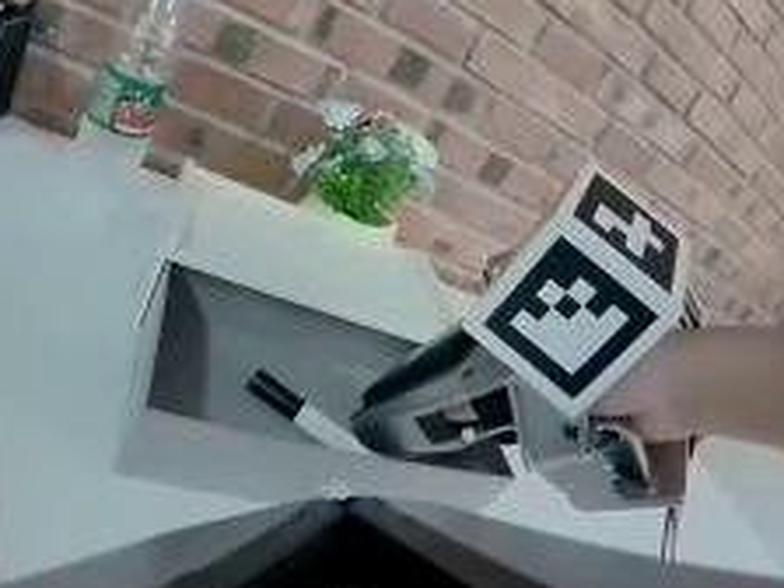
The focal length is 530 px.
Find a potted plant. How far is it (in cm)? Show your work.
Location: (372, 162)
Edge pixels: (313, 147), (423, 191)
Apparent size = √((423 - 313)² + (191 - 147)²) = 118 px
Physical size ≈ 12.1 cm
Distance from the camera = focal length · physical size / apparent size = 530 · 12.1 / 118 = 54.3 cm
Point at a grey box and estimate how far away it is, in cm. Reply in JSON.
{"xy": [201, 428], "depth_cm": 23.5}
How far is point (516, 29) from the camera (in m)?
0.600
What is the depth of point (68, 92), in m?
0.535
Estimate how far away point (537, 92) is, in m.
0.646
